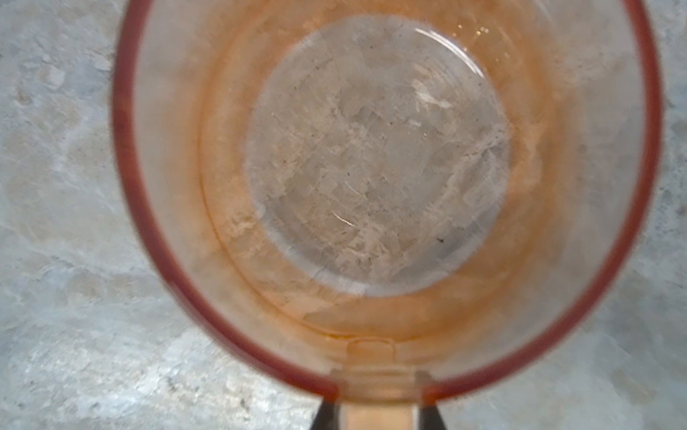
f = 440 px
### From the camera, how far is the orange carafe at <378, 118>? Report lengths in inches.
about 5.7 inches

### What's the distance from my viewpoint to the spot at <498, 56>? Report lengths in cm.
about 14.2 centimetres

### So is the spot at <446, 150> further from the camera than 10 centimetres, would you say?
yes

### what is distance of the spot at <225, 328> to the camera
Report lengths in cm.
about 15.5 centimetres

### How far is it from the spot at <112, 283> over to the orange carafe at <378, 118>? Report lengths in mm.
about 102 millimetres

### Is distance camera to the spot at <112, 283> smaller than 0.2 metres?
yes

